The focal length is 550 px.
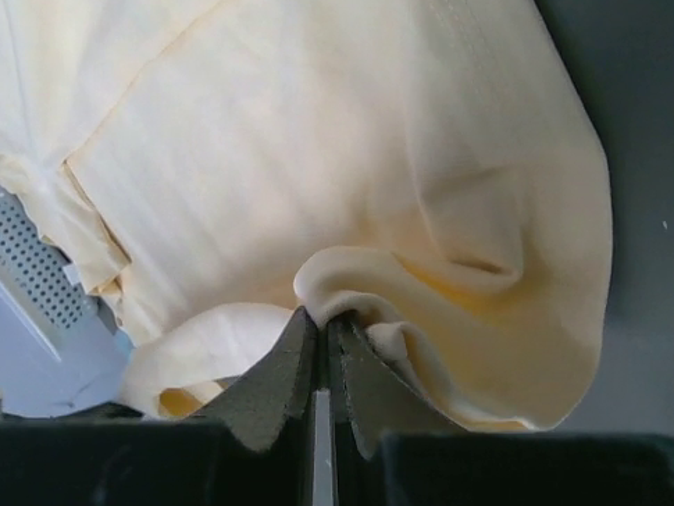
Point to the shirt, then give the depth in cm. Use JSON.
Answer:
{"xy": [311, 113], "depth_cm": 19.2}

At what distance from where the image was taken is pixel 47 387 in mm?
892

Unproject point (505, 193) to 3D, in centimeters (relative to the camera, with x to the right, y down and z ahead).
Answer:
(4.6, -1.6, 14.8)

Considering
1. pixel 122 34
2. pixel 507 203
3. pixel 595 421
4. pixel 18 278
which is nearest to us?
pixel 507 203

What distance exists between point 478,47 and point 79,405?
954 mm

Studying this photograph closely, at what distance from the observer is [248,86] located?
208mm

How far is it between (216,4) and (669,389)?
0.195 m

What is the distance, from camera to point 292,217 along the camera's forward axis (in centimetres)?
24.2

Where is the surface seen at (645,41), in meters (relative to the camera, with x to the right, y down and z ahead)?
(0.064, -0.044, 0.110)

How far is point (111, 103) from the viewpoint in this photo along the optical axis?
30.9cm

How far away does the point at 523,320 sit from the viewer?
158mm

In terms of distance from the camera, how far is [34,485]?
31 millimetres

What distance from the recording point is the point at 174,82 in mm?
245

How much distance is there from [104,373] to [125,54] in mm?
796

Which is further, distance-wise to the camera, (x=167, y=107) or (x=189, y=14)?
(x=167, y=107)

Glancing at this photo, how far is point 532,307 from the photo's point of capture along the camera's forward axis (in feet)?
0.519

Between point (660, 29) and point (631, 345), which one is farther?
point (631, 345)

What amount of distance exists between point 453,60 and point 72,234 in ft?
1.543
